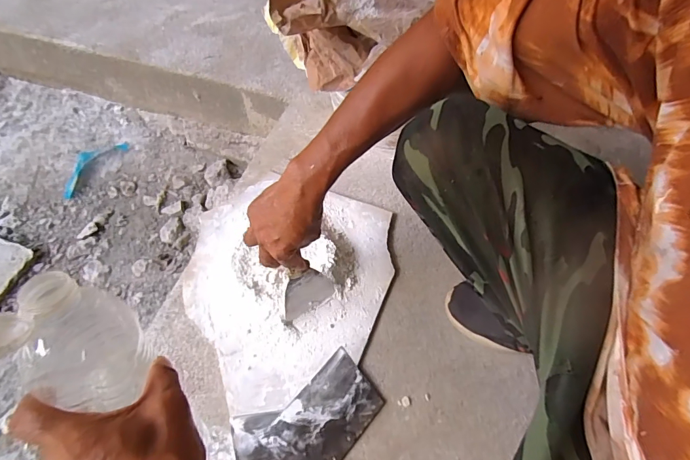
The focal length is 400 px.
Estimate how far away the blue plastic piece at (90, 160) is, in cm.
117.1
